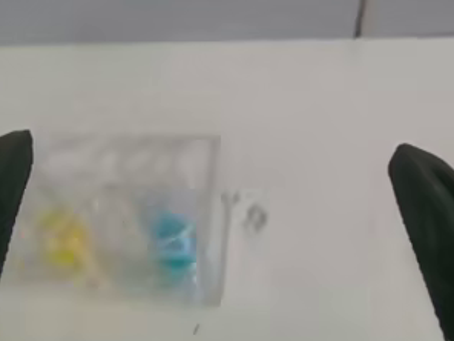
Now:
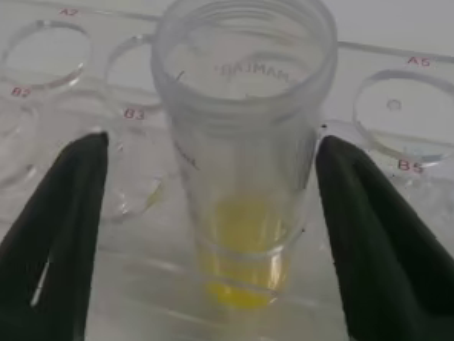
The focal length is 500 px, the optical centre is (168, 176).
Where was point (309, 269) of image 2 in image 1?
[110, 247]
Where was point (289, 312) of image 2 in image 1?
[100, 270]
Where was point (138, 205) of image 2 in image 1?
[23, 230]
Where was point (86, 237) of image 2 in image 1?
on the gripper
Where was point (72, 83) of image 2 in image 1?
out of view
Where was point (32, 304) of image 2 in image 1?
on the gripper
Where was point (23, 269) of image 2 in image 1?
on the gripper
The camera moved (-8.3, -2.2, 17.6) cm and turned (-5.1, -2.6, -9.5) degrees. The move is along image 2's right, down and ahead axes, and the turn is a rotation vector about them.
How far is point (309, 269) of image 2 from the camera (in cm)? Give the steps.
Same point in image 1: (110, 247)
Lens distortion: small
Without the rotation = (110, 247) rotated by (5.1, 2.6, 9.5) degrees = (126, 194)
Shift in x = 126 - 309 = -183 px
Pixels from centre = 126 - 168 = -42 px
Depth = (focal length · move right - pixels from centre · move ahead) / shift = (500 · (-8.3) - (-42) · 17.6) / (-183) = (-4150 - (-739.2)) / (-183) = -3410.8 / (-183) = 18.6 cm
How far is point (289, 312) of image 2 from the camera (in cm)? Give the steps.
Same point in image 1: (100, 270)
Lens distortion: small
Without the rotation = (100, 270) rotated by (5.1, 2.6, 9.5) degrees = (113, 214)
Shift in x = 113 - 289 = -176 px
Pixels from centre = 113 - 168 = -55 px
Depth = (focal length · move right - pixels from centre · move ahead) / shift = (500 · (-8.3) - (-55) · 17.6) / (-176) = (-4150 - (-968)) / (-176) = -3182 / (-176) = 18.1 cm
